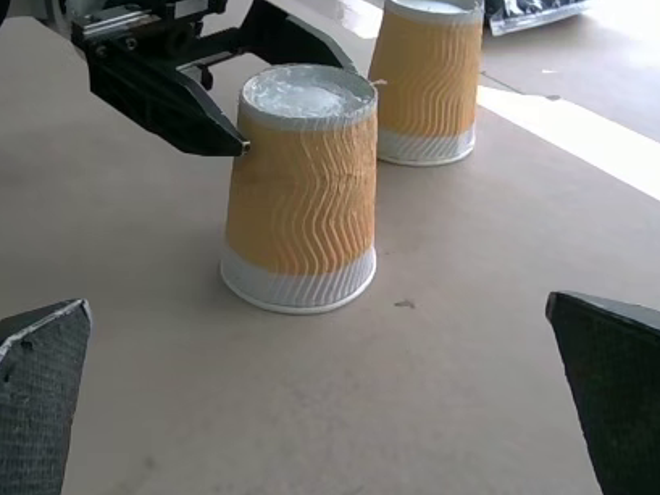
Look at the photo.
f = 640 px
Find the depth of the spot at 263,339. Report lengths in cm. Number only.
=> 26.1
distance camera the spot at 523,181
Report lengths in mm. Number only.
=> 369
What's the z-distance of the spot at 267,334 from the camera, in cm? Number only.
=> 26.4
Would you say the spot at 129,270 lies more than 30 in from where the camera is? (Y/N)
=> N
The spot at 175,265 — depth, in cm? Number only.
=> 29.4
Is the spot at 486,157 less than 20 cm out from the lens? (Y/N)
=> N
